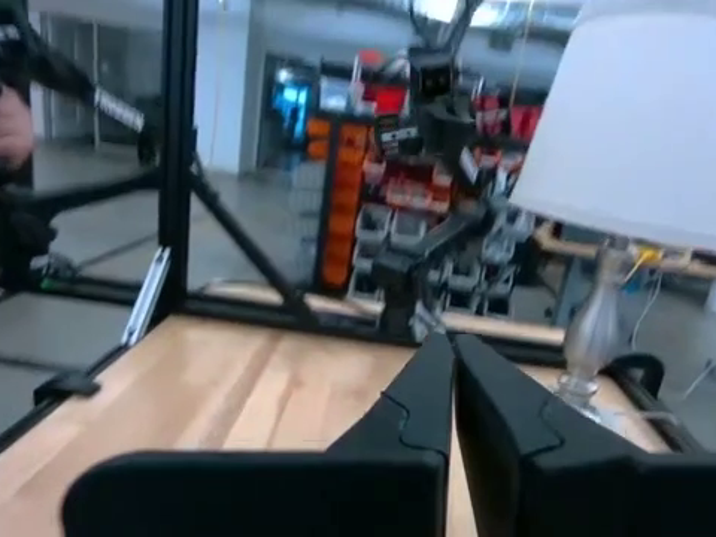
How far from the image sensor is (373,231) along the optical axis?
7.732 ft

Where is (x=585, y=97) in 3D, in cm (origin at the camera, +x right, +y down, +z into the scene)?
(21.9, -16.5, 44.3)

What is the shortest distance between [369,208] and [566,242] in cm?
95.8

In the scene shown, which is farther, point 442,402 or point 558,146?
point 558,146

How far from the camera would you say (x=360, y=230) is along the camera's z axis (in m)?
2.360

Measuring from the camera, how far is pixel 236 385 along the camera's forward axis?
2.011ft

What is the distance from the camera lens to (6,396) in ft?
6.136

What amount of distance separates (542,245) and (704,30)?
1.889 metres

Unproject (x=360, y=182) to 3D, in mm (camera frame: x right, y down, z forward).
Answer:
(17, -439, 2475)

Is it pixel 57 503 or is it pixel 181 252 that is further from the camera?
pixel 181 252

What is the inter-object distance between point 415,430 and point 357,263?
2.349 meters

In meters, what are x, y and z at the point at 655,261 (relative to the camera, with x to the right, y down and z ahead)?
(1.422, -0.032, 2.164)

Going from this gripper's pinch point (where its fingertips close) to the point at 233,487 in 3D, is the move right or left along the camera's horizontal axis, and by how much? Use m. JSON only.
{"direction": "left", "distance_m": 0.029}

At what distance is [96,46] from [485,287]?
4.725 metres

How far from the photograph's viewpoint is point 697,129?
0.389 meters

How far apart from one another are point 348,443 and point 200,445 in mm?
492

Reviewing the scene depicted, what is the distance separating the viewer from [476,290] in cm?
229.0

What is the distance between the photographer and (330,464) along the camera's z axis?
1.43 inches

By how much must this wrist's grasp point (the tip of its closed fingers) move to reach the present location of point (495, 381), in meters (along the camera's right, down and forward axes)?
(0.002, 0.000, -0.031)

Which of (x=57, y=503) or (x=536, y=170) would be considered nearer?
(x=57, y=503)

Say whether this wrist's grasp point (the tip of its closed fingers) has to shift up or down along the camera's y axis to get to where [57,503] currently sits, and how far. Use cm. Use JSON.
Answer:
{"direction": "down", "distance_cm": 17.5}

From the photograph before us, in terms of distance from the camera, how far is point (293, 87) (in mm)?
5072

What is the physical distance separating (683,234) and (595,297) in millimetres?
144

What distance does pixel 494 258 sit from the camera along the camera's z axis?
2256mm

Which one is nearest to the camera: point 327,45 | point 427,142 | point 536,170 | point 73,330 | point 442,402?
point 442,402

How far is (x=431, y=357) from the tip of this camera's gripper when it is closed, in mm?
21

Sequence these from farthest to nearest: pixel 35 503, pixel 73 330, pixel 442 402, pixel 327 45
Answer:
pixel 327 45 > pixel 73 330 > pixel 35 503 > pixel 442 402
